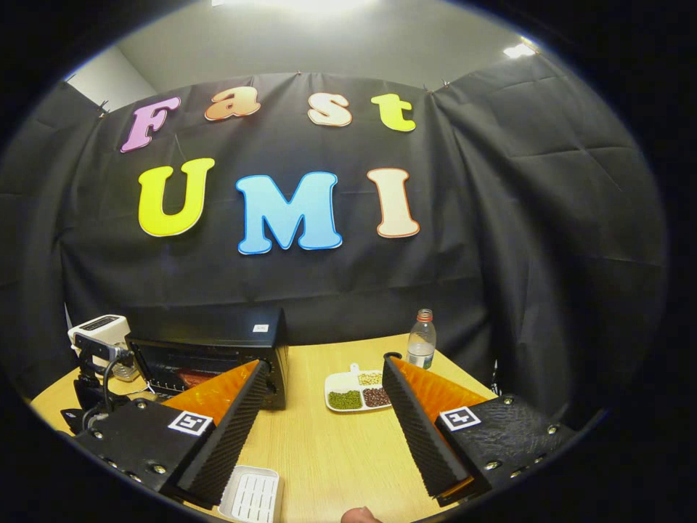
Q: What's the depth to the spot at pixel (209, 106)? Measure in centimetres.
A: 62.8
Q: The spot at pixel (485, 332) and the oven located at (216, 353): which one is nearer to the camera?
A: oven located at (216, 353)
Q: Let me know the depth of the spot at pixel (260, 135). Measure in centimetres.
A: 68.5
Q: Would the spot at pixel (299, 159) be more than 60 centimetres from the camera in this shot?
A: yes
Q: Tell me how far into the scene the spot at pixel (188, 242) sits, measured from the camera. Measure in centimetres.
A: 62.3
